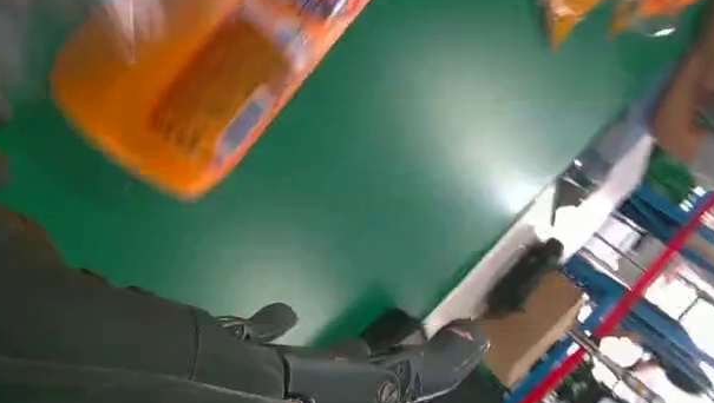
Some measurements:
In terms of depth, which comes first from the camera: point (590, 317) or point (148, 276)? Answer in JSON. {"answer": "point (148, 276)"}
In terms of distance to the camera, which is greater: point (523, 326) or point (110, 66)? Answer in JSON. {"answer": "point (523, 326)"}
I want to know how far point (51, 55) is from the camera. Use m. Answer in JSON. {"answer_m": 0.214}
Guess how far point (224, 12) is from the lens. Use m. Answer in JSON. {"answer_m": 0.192}
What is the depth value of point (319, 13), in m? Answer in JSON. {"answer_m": 0.217}
